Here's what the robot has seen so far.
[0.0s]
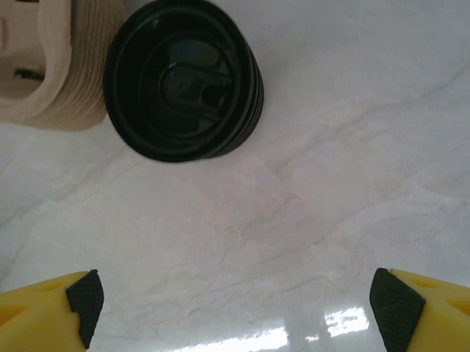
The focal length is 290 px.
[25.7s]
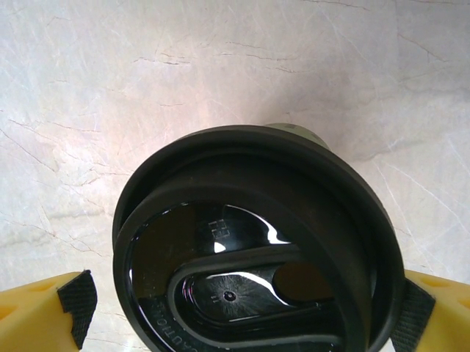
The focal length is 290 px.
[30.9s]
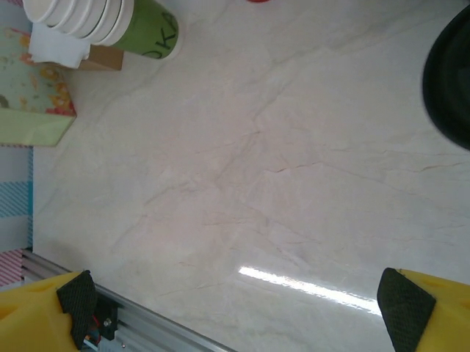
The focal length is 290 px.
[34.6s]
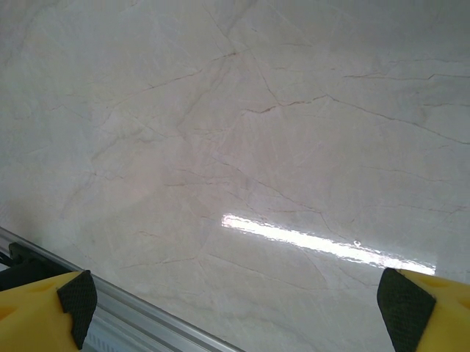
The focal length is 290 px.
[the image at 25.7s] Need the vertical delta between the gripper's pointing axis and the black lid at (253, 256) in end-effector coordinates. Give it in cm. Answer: 2.3 cm up.
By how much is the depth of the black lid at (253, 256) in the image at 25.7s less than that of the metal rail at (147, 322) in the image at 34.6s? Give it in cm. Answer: 29.1 cm.
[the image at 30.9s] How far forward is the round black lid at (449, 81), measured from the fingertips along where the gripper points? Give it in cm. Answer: 8.5 cm.
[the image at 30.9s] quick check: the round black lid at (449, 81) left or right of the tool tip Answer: Right.
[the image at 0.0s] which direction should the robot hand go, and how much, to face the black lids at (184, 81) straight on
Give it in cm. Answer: 3.0 cm left and 4.7 cm up.
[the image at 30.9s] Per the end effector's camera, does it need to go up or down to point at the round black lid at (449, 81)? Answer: Up.
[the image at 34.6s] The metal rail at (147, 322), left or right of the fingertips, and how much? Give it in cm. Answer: 10.9 cm left.
